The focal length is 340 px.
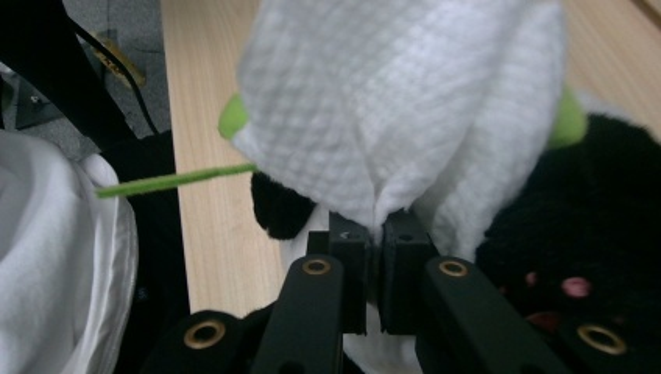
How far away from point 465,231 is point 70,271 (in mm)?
283

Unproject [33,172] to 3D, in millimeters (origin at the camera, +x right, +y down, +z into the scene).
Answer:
(-260, -13, 294)

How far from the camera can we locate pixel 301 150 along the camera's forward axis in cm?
8.6

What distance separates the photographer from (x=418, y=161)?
0.278 feet

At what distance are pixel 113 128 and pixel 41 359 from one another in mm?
361

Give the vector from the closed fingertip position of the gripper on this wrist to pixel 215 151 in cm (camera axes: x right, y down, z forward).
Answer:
(-8.9, -3.1, 12.5)

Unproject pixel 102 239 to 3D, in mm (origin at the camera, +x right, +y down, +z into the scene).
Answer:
(-189, 43, 278)

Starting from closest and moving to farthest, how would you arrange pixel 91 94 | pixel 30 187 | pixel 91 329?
1. pixel 91 329
2. pixel 30 187
3. pixel 91 94

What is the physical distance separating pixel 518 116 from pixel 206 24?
0.926 ft

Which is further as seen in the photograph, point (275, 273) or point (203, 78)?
point (203, 78)

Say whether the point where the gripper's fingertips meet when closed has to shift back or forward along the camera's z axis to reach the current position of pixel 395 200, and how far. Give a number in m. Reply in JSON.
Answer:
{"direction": "back", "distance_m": 0.024}

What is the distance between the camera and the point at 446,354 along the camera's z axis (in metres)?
0.063

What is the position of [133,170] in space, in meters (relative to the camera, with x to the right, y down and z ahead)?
(-0.203, -0.017, 0.347)

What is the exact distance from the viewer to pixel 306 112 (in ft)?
0.267

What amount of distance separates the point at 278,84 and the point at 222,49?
22.8 centimetres

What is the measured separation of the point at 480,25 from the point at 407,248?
0.052 meters

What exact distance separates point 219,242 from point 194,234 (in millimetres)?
18

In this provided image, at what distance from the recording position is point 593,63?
232mm

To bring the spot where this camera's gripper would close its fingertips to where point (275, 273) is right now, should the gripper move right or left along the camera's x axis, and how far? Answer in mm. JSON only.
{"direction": "left", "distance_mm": 41}

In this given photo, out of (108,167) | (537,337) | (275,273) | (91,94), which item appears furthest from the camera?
(91,94)

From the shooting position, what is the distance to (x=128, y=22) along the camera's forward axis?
129.0 cm

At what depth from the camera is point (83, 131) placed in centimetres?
48.9

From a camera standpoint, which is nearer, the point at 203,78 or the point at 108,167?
the point at 203,78

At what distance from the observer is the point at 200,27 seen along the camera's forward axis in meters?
0.287

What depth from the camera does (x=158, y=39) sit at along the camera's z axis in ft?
4.048

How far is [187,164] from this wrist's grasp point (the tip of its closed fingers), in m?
0.166

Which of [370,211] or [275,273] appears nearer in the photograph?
[370,211]
